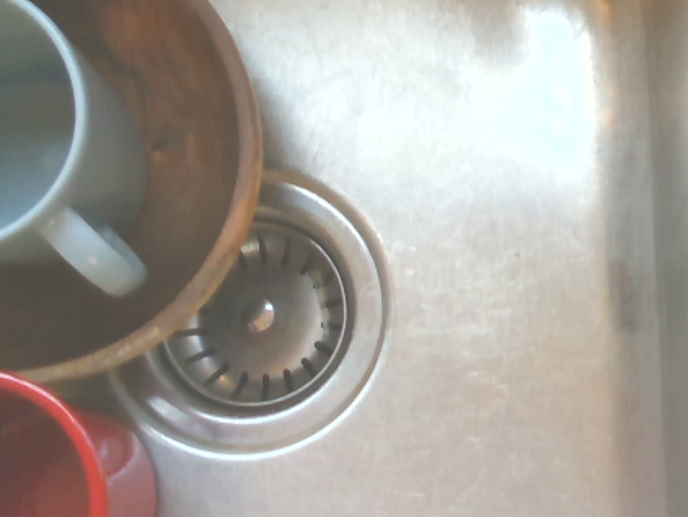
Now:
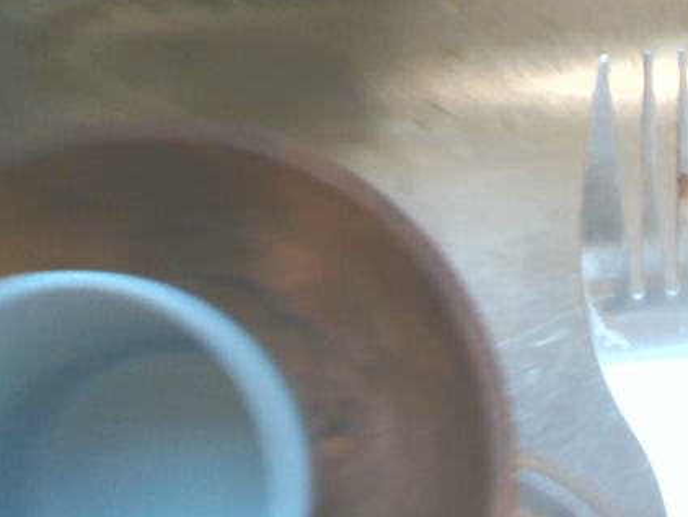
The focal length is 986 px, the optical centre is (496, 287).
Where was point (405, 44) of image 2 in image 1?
out of view
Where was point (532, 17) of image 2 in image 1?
out of view
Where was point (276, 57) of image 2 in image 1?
out of view
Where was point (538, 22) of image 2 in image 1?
out of view
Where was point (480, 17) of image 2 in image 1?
out of view
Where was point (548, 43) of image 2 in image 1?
out of view
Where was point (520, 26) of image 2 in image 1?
out of view
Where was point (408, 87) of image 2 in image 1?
out of view
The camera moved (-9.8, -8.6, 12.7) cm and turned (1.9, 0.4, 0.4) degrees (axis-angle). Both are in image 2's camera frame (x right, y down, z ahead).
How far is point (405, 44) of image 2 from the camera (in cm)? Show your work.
In image 1: out of view, so can't triangulate
Depth ≈ 31.4 cm
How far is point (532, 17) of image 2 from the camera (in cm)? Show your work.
In image 1: out of view, so can't triangulate
Depth ≈ 31.2 cm
